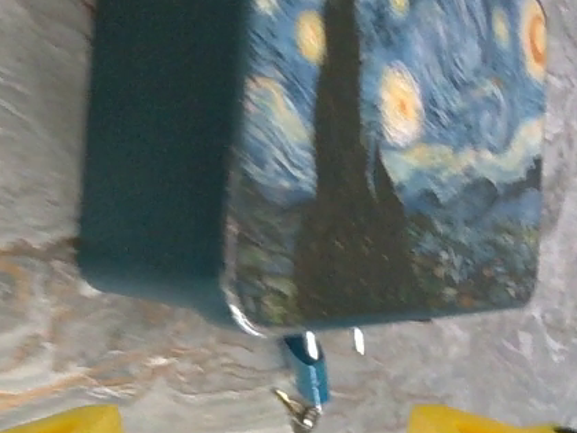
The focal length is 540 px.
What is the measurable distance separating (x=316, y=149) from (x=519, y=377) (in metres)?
0.365

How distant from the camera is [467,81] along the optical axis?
0.601 feet

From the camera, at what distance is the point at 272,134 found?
0.117m

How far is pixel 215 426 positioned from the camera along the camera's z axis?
0.657ft

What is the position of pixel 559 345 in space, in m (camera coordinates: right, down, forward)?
(0.239, 0.114, 0.485)

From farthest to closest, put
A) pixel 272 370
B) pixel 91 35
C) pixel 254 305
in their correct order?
1. pixel 272 370
2. pixel 91 35
3. pixel 254 305

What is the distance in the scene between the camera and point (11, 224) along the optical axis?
147 millimetres

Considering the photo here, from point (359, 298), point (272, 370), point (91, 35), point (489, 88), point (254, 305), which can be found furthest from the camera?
point (272, 370)

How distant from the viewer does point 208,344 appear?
19.8 centimetres

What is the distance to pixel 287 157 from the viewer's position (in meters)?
0.120

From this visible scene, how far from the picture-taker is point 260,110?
11.4cm

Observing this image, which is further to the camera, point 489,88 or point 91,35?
point 489,88

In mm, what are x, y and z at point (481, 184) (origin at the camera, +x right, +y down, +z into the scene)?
(67, -11, 191)

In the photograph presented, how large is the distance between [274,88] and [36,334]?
10.0cm

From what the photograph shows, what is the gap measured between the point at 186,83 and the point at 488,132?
0.390 ft

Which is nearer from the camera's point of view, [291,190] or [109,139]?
[291,190]

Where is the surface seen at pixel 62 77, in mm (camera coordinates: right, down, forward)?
(-68, -41, 158)

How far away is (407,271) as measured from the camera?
15.6 cm

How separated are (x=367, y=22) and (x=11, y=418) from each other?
5.73 inches

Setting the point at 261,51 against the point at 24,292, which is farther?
the point at 24,292

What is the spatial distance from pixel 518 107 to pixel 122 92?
5.96 inches

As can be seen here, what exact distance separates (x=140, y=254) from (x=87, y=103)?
59 mm

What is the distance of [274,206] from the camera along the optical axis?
4.61 inches
